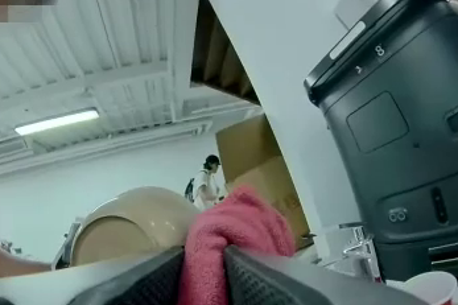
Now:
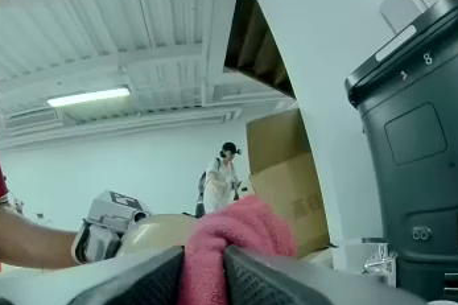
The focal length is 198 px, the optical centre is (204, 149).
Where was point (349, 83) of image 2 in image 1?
[307, 84]
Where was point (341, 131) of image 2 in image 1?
[307, 130]
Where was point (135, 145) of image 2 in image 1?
[108, 168]
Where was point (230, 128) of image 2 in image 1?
[201, 141]
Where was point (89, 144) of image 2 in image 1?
[61, 171]
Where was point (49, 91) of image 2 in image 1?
[16, 119]
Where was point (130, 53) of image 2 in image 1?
[96, 75]
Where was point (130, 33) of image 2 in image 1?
[95, 55]
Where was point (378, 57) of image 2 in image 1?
[332, 55]
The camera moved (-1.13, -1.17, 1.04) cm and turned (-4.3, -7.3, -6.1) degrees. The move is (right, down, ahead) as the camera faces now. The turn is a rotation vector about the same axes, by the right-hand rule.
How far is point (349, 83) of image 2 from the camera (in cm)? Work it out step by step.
Match in image 1: (307, 84)
Lens distortion: too large to triangulate
Depth by eye ≈ 52.0 cm
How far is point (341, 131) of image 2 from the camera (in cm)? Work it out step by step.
Match in image 1: (307, 130)
Lens distortion: too large to triangulate
Depth by eye ≈ 73.6 cm
